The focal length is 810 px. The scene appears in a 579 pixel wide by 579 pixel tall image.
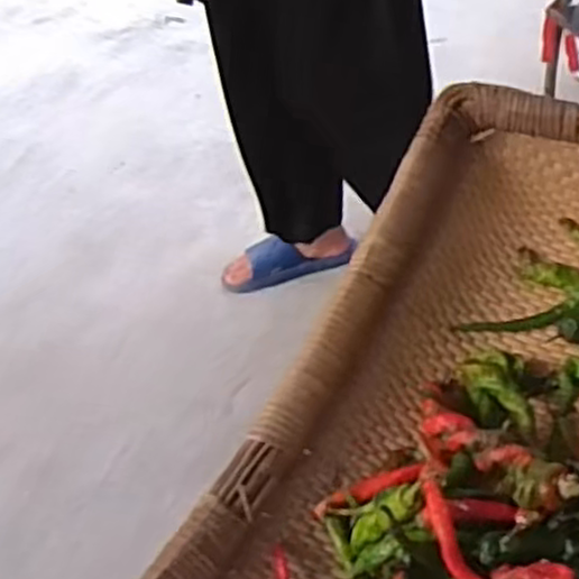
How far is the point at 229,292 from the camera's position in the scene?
158.1 centimetres

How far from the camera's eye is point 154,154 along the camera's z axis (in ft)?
6.80

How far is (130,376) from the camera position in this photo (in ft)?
4.77

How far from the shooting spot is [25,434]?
1.38 meters

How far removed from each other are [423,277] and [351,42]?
505 millimetres

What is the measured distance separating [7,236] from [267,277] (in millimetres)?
625

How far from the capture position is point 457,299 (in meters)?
0.71

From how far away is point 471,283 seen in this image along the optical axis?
0.72 m

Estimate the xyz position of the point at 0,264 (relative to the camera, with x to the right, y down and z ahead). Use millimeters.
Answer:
(-596, -56, 1737)

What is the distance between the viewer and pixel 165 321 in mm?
1562

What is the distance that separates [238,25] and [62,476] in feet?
2.38

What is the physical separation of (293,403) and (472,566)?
0.17 m

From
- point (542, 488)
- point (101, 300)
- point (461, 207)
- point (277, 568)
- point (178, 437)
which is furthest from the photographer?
point (101, 300)

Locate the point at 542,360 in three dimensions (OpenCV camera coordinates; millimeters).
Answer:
(219, 62, 688)

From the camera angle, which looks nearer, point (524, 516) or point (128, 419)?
point (524, 516)

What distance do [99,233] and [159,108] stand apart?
65.2 cm

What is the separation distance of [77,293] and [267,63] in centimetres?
68.1

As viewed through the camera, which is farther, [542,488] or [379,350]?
[379,350]

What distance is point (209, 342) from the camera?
4.900 ft

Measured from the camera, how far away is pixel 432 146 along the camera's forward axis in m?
0.72

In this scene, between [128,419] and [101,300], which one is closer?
[128,419]

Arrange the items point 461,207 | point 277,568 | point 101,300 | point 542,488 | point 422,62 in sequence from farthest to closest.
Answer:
point 101,300 → point 422,62 → point 461,207 → point 277,568 → point 542,488

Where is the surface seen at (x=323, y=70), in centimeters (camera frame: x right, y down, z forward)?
(4.9, -31.7, 114.0)
